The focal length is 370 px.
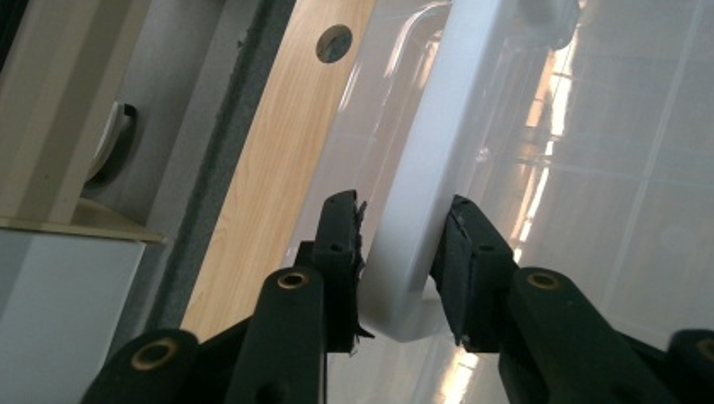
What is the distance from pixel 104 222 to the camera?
1344mm

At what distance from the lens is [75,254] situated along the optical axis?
117.0cm

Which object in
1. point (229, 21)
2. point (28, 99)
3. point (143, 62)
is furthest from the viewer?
point (143, 62)

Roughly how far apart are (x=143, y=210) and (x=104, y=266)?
1.016 feet

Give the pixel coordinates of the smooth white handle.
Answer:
[440,157]

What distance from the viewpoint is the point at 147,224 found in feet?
4.826

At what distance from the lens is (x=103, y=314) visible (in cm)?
128.7

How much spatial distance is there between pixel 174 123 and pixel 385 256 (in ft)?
5.404

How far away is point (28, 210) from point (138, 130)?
0.661 metres

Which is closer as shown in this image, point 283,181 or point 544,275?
point 544,275

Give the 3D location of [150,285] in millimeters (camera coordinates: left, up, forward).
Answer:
(777, -315, 1384)

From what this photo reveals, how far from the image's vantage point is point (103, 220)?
1357 millimetres

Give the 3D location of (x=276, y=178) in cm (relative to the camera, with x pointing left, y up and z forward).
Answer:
(9.4, 2.8, 43.4)

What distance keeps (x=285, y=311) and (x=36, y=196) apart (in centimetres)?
136.6

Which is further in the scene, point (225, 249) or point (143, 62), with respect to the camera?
point (143, 62)

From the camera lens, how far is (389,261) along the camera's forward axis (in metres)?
0.091

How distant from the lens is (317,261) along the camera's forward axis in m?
0.081

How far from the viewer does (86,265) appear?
1203mm
